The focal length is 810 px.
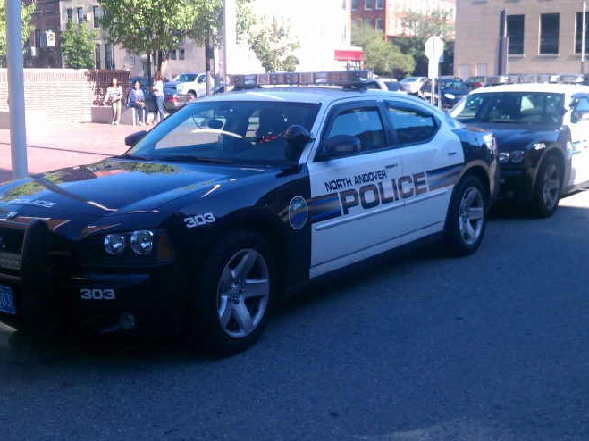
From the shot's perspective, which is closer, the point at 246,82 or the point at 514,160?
the point at 246,82

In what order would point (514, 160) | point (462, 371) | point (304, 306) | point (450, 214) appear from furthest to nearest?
point (514, 160)
point (450, 214)
point (304, 306)
point (462, 371)

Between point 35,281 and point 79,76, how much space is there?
87.9ft

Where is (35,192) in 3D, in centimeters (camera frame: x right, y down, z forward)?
(-166, -18, 520)

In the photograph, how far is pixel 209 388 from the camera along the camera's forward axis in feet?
15.1

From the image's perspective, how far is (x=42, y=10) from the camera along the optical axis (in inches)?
2482

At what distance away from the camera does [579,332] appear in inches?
220

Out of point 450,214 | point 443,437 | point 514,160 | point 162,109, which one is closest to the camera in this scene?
point 443,437

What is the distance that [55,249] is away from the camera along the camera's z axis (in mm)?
4611

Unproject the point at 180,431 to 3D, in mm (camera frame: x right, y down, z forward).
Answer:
(-566, 1055, 4047)

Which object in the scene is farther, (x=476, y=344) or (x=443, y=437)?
(x=476, y=344)

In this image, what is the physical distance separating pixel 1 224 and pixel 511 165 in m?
6.50

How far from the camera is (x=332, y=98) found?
6283mm

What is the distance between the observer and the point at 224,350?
16.4ft

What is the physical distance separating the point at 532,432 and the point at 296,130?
2579 millimetres

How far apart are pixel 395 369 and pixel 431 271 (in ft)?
8.41

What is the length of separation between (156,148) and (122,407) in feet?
8.29

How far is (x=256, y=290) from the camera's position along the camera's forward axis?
524 centimetres

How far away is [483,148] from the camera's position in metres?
7.92

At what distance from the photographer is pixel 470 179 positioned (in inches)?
303

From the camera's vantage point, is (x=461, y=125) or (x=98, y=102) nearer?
(x=461, y=125)

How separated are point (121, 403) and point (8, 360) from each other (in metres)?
1.12

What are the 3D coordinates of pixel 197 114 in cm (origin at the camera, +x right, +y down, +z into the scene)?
(-78, -85, 647)
